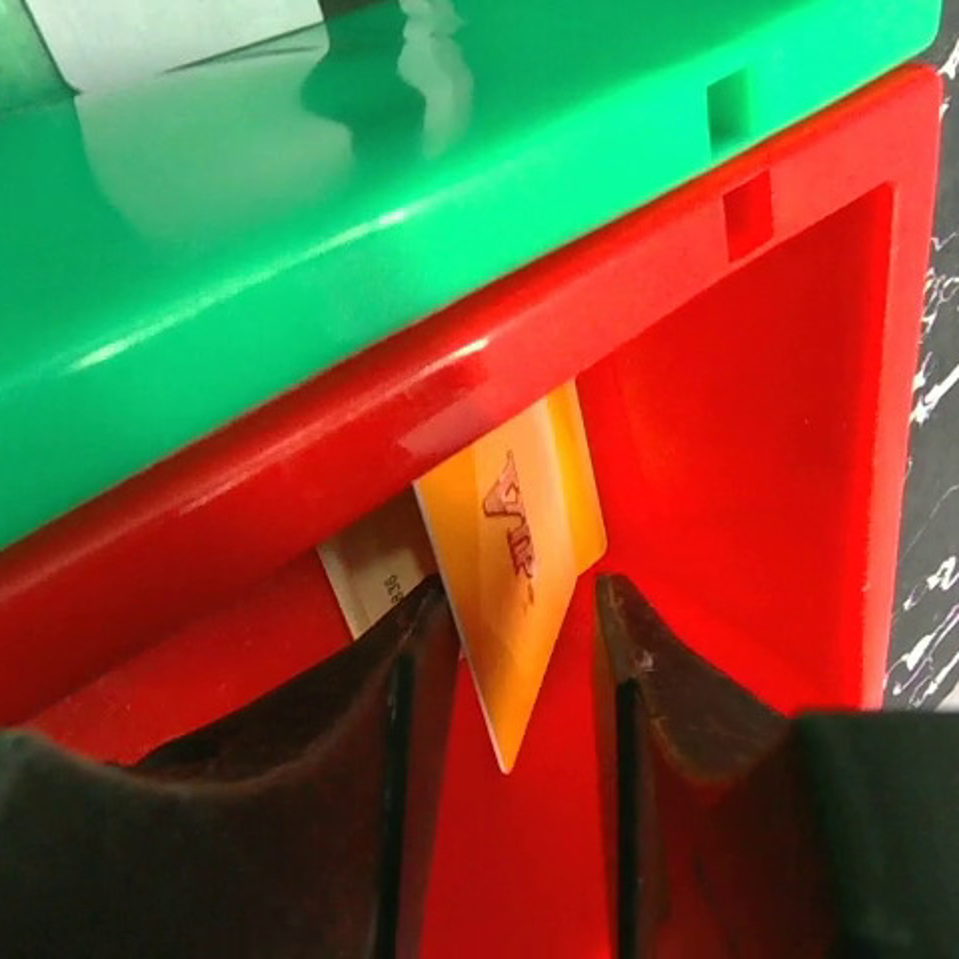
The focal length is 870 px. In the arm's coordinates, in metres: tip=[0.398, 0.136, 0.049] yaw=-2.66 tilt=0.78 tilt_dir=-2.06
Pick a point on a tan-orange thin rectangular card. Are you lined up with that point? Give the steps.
Tan-orange thin rectangular card: at (526, 530)
Going straight down, the gripper lands at: (503, 579)
Gap right in the picture ≈ 0.010 m
Gap up in the picture ≈ 0.004 m
Picture right, in the arm's axes = (cos(yaw), sin(yaw)) = (cos(-2.66), sin(-2.66)) = (-0.886, -0.463)
Picture up, in the arm's axes = (-sin(yaw), cos(yaw)) = (0.463, -0.886)
Move = gap right × picture right + gap up × picture up = 0.010 × (-0.886, -0.463) + 0.004 × (0.463, -0.886) = (-0.007, -0.008) m
Goal = tip + move = (0.398, 0.136) + (-0.007, -0.008) = (0.391, 0.128) m
Length of the move = √((-0.007)² + (-0.008)²) = 0.011 m
Lined up (within 0.02 m)? 0.011 < 0.02, so yes
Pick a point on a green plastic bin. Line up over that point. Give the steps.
Green plastic bin: at (216, 240)
Going straight down, the gripper lands at: (503, 579)
Gap right in the picture ≈ -0.055 m
Gap up in the picture ≈ 0.073 m
Picture right, in the arm's axes = (cos(yaw), sin(yaw)) = (cos(-2.66), sin(-2.66)) = (-0.886, -0.463)
Picture up, in the arm's axes = (-sin(yaw), cos(yaw)) = (0.463, -0.886)
Move = gap right × picture right + gap up × picture up = -0.055 × (-0.886, -0.463) + 0.073 × (0.463, -0.886) = (0.083, -0.039) m
Goal = tip + move = (0.398, 0.136) + (0.083, -0.039) = (0.481, 0.097) m
Length of the move = √(0.083² + (-0.039)²) = 0.092 m
Lined up before the move (within 0.02 m)? 0.092 ≥ 0.02, so no
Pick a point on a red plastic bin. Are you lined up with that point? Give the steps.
Red plastic bin: at (796, 400)
Going straight down, the gripper lands at: (503, 579)
Gap right in the picture ≈ 0.029 m
Gap up in the picture ≈ 0.037 m
Picture right, in the arm's axes = (cos(yaw), sin(yaw)) = (cos(-2.66), sin(-2.66)) = (-0.886, -0.463)
Picture up, in the arm's axes = (-sin(yaw), cos(yaw)) = (0.463, -0.886)
Move = gap right × picture right + gap up × picture up = 0.029 × (-0.886, -0.463) + 0.037 × (0.463, -0.886) = (-0.009, -0.046) m
Goal = tip + move = (0.398, 0.136) + (-0.009, -0.046) = (0.389, 0.090) m
Length of the move = √((-0.009)² + (-0.046)²) = 0.047 m
Lined up (within 0.02 m)? 0.047 ≥ 0.02, so no
